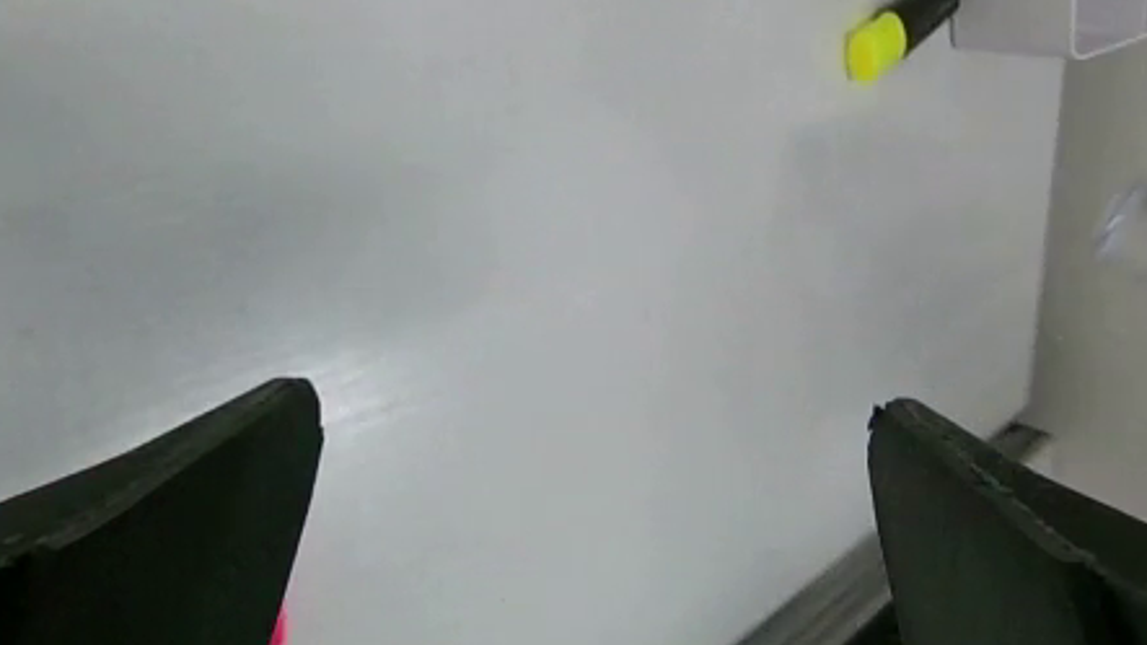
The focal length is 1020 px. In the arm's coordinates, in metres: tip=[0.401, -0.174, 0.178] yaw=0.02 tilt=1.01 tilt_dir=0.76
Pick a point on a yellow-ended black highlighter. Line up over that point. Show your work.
Yellow-ended black highlighter: pixel (902, 29)
Where the gripper would land: (97, 240)
Offset right in the image ≈ 0.386 m
Offset up in the image ≈ 0.047 m
Image right, in the arm's axes = (cos(yaw), sin(yaw)) = (cos(0.02), sin(0.02)) = (1.000, 0.020)
Image up, in the arm's axes = (-sin(yaw), cos(yaw)) = (-0.020, 1.000)
Move = offset right × image right + offset up × image up = 0.386 × (1.000, 0.020) + 0.047 × (-0.020, 1.000) = (0.385, 0.055) m
Target = tip + move = (0.401, -0.174) + (0.385, 0.055) = (0.786, -0.119) m
Length of the move = √(0.385² + 0.055²) = 0.389 m
Already lined up (within 0.02 m)? 0.389 ≥ 0.02, so no
